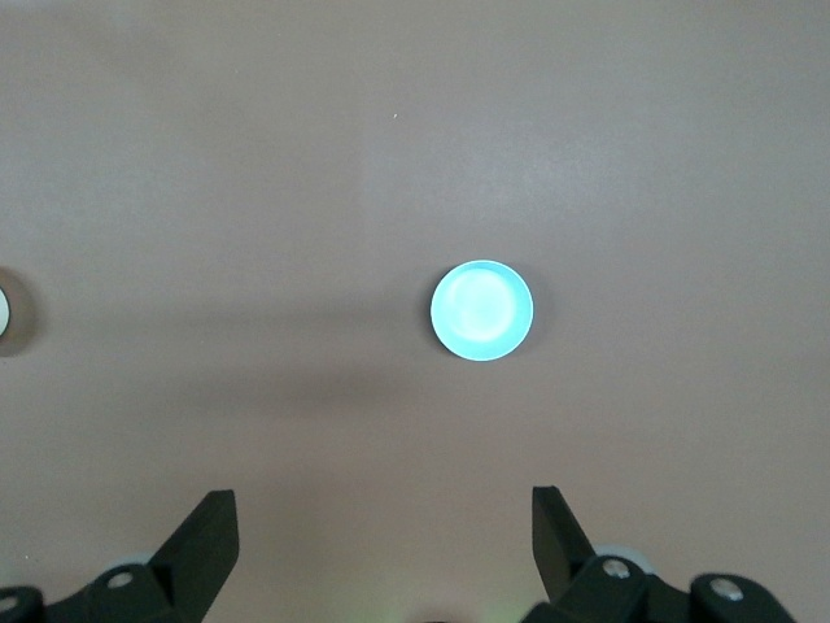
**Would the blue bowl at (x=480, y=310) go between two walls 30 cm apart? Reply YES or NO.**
YES

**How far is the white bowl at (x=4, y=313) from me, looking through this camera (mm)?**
644 mm.

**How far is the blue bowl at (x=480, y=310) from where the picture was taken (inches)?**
The blue bowl at (x=480, y=310) sits about 24.7 in away.

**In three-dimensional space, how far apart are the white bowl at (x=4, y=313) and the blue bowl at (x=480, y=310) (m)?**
I'd say 0.614 m.

